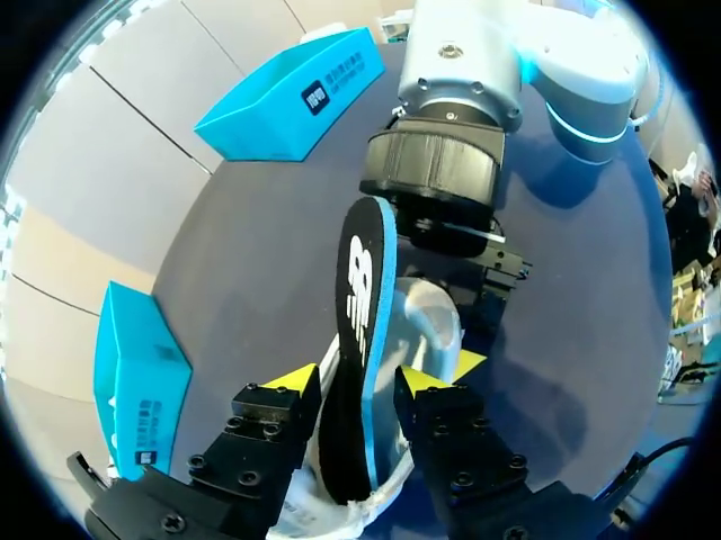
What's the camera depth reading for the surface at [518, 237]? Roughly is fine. The distance from the camera to the surface at [518, 237] is 21cm.
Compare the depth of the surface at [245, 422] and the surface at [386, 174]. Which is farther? Given the surface at [245, 422] and the surface at [386, 174], the farther one from the lens is the surface at [386, 174].
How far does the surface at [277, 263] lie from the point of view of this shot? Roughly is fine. The surface at [277, 263] lies at roughly 31cm from the camera.
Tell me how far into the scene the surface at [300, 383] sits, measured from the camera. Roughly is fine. Looking through the camera, the surface at [300, 383] is about 9cm away.
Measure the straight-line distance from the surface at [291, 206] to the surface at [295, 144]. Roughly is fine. As the crow flies, the surface at [291, 206] to the surface at [295, 144] is 11cm.
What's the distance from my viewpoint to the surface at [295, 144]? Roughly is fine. The distance from the camera to the surface at [295, 144] is 35cm.
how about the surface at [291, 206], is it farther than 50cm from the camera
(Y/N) N
